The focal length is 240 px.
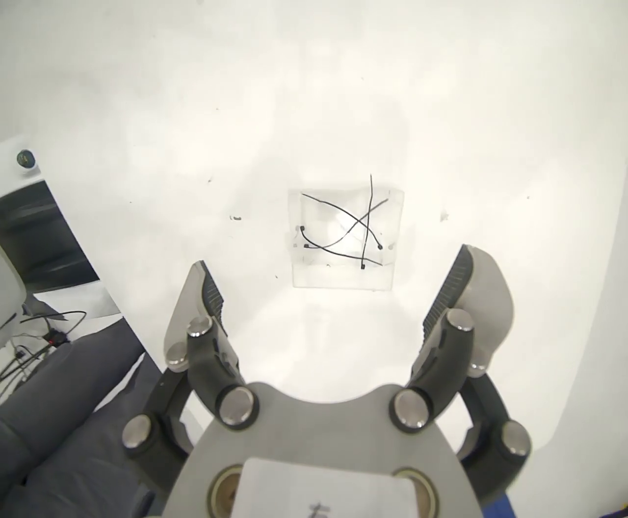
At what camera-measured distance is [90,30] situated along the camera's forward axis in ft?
0.570

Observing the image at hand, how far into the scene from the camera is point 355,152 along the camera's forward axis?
0.204 meters

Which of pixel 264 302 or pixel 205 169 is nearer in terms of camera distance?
pixel 205 169

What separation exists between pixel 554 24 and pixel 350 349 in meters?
0.357

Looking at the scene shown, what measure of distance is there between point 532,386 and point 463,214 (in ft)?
0.910

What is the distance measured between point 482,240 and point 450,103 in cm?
12.8

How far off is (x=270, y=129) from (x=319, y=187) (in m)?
0.065

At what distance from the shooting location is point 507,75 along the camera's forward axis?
172 millimetres

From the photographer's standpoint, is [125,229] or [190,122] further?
[125,229]

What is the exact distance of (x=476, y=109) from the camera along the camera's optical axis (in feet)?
0.603

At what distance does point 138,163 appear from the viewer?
22.0cm

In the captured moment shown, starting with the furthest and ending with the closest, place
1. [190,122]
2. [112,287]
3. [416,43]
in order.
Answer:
[112,287]
[190,122]
[416,43]

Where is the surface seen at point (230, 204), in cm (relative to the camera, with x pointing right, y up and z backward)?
(-8.8, 4.4, -23.1)

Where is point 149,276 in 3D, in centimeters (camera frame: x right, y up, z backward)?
(-20.6, -3.3, -27.5)

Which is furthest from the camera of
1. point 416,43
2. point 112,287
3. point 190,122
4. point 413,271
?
point 112,287

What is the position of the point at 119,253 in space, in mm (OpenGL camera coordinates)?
(-237, -5, -265)

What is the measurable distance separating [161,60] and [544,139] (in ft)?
1.080

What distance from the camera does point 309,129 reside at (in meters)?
0.199

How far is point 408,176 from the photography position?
209 mm

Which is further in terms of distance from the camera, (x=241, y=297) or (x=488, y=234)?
(x=241, y=297)

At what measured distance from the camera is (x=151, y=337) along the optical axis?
31.6 cm

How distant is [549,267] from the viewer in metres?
0.231

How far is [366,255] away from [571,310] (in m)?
0.241
